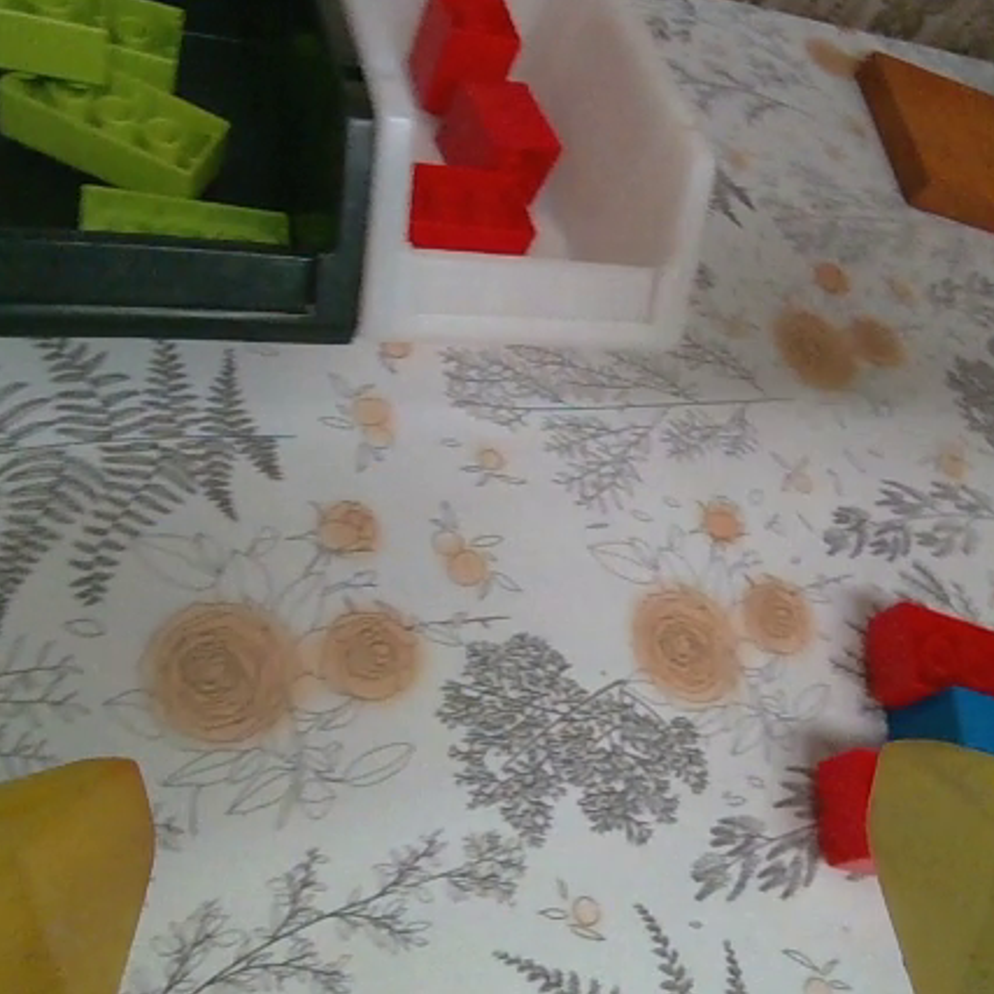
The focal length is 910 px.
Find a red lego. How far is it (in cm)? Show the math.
Location: (466, 43)
Endpoints: (418, 37), (508, 67)
Span in pixels = √((508 - 418)² + (67 - 37)²) = 95 px
True span ≈ 3.9 cm
Depth = focal length × true span / span in pixels = 910 × 3.9 / 95 = 37.4 cm
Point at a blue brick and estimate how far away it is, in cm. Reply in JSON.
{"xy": [962, 718], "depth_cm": 28.3}
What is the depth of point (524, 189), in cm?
36.9
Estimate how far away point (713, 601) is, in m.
0.311
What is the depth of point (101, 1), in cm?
28.7
